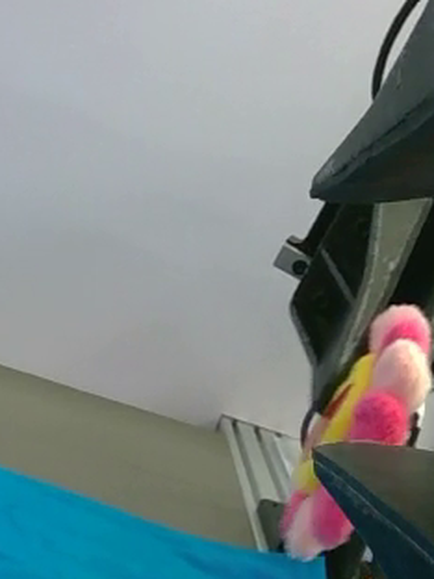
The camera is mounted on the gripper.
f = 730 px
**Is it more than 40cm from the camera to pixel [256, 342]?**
Yep

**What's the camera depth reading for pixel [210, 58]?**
About 77.2cm

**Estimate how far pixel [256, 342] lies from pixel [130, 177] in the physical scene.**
About 23.2cm

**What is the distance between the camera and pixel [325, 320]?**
About 25.2cm

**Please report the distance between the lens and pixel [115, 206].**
About 79.2cm

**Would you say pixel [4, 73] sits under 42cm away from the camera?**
Nope

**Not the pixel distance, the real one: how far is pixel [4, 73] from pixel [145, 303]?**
About 28.0cm

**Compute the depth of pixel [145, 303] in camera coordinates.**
About 81.4cm

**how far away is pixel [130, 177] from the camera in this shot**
About 78.8cm

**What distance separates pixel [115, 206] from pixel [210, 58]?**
About 18.5cm

